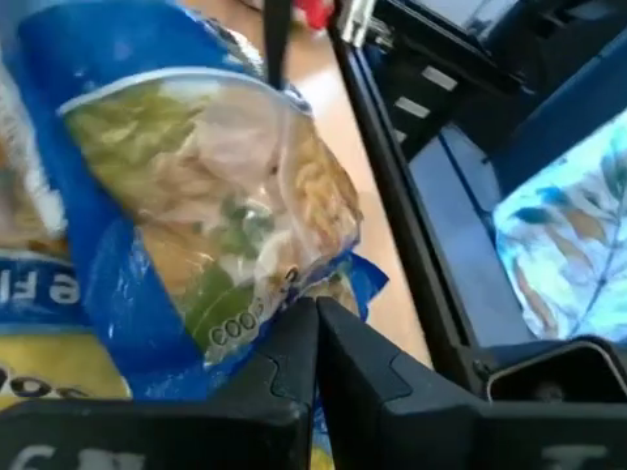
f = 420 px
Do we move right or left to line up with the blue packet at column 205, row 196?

Left.

